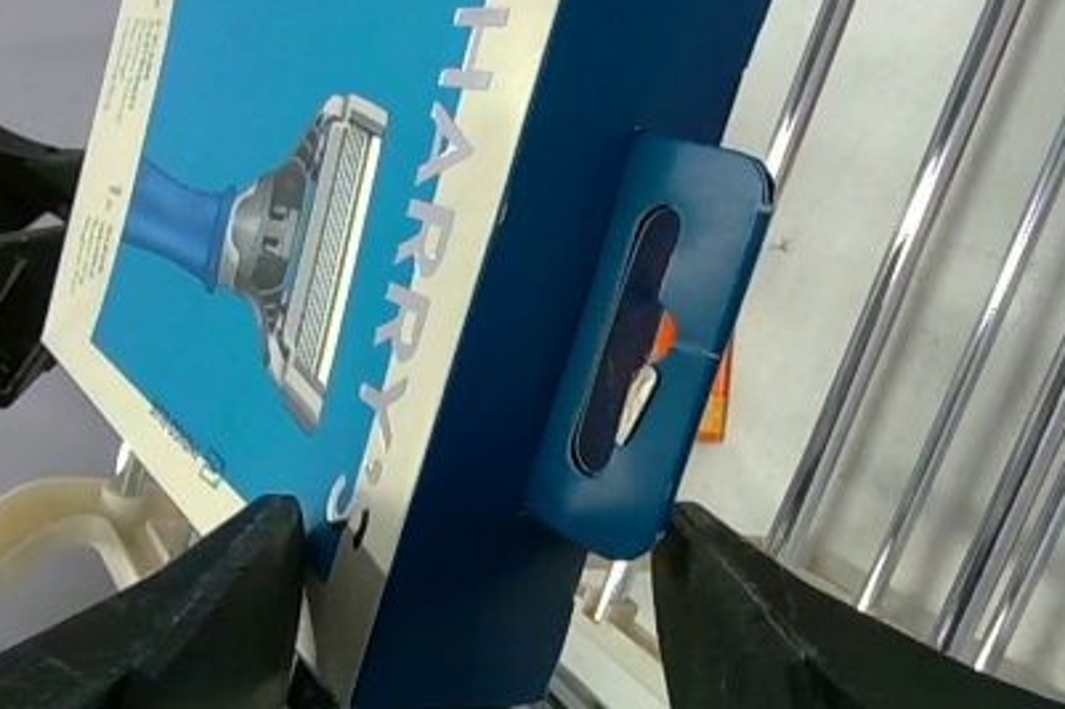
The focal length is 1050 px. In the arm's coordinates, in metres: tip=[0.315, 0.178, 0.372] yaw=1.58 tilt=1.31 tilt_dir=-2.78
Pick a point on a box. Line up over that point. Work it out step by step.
Box: pixel (389, 102)
Going straight down, the gripper lands at: (460, 497)
Offset right in the picture ≈ 0.006 m, after correcting for the viewing angle (in raw pixels, the point is left of the landing spot)
Offset up in the picture ≈ 0.053 m
Picture right, in the arm's axes = (cos(yaw), sin(yaw)) = (cos(1.58), sin(1.58)) = (-0.009, 1.000)
Picture up, in the arm's axes = (-sin(yaw), cos(yaw)) = (-1.000, -0.009)
Move = offset right · picture right + offset up · picture up = 0.006 · (-0.009, 1.000) + 0.053 · (-1.000, -0.009) = (-0.053, 0.006) m
Target = tip + move = (0.315, 0.178) + (-0.053, 0.006) = (0.262, 0.184) m
Distance to move = √((-0.053)² + 0.006²) = 0.053 m
Lined up before the move (within 0.02 m)? 0.053 ≥ 0.02, so no
